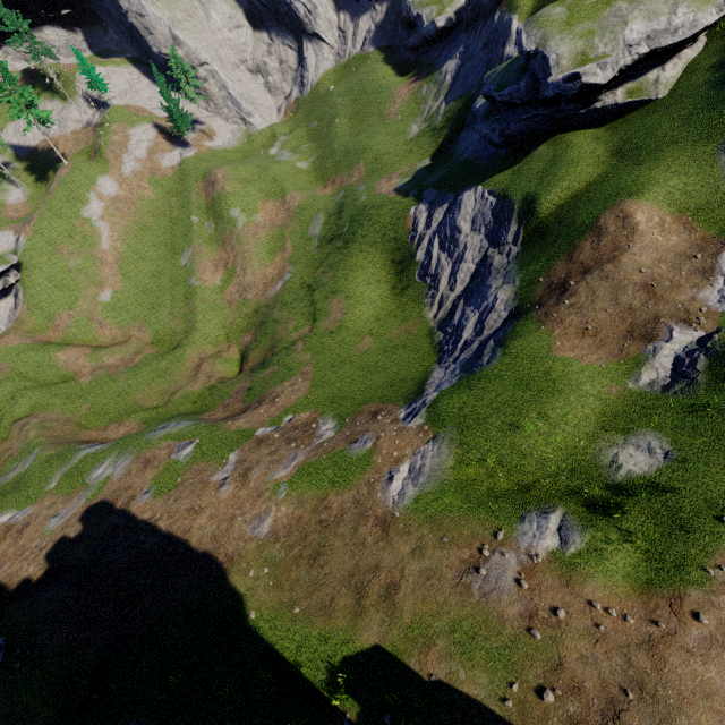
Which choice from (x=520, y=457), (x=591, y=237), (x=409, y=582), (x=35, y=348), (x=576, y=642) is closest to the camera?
(x=576, y=642)

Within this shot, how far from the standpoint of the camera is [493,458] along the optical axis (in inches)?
717

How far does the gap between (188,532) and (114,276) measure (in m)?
43.0

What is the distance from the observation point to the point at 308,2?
187ft

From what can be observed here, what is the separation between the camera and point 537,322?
22.3m

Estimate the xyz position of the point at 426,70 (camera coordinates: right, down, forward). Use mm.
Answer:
(8690, -39606, 49219)

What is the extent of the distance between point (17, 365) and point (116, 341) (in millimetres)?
9585

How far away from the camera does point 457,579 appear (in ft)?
47.2

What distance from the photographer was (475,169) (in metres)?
33.2

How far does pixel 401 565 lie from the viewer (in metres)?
15.6

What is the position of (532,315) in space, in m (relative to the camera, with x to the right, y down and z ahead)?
(10.75, -2.96, 22.86)

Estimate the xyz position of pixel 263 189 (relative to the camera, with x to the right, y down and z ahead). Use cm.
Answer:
(-1415, -2466, 5175)

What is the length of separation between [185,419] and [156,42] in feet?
210

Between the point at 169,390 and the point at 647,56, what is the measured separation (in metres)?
47.9

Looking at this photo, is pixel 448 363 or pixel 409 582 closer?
pixel 409 582

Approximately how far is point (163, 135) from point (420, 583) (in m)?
71.9

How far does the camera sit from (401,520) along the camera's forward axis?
17078 mm

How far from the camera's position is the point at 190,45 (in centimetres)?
5709

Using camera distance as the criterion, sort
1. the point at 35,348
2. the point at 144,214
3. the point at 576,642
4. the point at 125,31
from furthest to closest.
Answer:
the point at 125,31 → the point at 144,214 → the point at 35,348 → the point at 576,642

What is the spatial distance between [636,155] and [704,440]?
1917 centimetres

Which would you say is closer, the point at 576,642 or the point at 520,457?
the point at 576,642

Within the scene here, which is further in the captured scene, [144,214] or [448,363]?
[144,214]

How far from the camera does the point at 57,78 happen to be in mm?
59281
